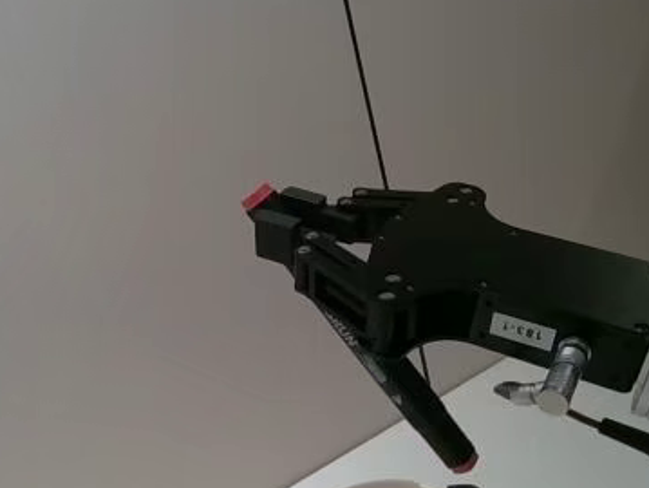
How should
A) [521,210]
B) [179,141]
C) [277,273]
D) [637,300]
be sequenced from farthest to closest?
1. [521,210]
2. [277,273]
3. [179,141]
4. [637,300]

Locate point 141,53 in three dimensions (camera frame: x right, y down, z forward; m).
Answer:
(-0.119, -0.123, 0.461)

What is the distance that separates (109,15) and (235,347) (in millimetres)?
245

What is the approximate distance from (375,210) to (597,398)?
1.329ft

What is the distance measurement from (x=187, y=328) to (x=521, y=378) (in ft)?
1.040

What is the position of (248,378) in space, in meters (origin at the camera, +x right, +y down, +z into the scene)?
(-0.058, 0.103, 0.536)

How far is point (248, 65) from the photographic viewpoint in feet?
1.653

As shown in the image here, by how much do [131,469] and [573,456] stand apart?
32.4cm

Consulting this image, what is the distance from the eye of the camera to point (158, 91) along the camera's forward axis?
47.0 cm

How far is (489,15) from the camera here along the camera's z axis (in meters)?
0.614

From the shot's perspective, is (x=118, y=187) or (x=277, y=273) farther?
(x=277, y=273)

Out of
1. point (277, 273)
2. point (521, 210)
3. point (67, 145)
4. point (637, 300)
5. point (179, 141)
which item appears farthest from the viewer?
point (521, 210)

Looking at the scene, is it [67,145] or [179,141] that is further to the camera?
[179,141]

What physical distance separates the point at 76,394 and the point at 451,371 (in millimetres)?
338

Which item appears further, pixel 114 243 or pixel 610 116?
pixel 610 116

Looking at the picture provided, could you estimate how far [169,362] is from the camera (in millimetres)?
498

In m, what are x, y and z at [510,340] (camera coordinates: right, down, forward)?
(0.060, 0.032, 0.236)

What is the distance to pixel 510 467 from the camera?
1.750ft

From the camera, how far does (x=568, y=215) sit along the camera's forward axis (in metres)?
0.706

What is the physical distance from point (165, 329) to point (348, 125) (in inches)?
8.21

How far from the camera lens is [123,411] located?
1.585 ft

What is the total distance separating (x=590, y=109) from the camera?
0.695 metres

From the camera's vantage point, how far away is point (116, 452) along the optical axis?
1.585 feet
